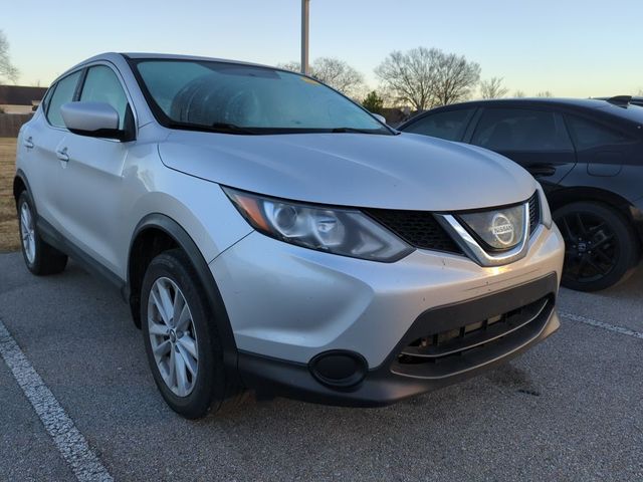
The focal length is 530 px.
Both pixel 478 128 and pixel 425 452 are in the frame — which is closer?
pixel 425 452

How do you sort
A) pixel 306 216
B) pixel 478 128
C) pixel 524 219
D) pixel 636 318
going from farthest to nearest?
pixel 478 128
pixel 636 318
pixel 524 219
pixel 306 216

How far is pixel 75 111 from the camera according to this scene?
8.63ft

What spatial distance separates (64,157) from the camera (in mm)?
3365

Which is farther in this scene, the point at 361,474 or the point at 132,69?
the point at 132,69

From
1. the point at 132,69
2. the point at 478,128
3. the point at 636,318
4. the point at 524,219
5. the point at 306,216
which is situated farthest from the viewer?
the point at 478,128

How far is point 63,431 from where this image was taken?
231 cm

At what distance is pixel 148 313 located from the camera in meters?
2.52

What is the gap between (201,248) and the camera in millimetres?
2055

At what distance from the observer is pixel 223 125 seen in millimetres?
2693

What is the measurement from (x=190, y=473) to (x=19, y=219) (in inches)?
144

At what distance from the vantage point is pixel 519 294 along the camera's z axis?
214 centimetres

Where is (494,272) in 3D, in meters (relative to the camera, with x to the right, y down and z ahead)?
(0.65, 0.12, 2.00)

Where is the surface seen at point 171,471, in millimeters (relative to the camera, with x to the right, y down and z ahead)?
(-584, 896, 2064)

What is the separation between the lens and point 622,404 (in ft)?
8.46

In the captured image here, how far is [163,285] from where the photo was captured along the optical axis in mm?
2385

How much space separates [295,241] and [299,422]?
98 centimetres

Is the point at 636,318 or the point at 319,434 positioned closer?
the point at 319,434

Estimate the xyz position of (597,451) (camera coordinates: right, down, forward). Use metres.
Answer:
(1.14, 0.87, 2.20)

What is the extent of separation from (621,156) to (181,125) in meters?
3.28

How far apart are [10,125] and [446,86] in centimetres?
4712

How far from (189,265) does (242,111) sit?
1078mm

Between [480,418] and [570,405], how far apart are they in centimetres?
48
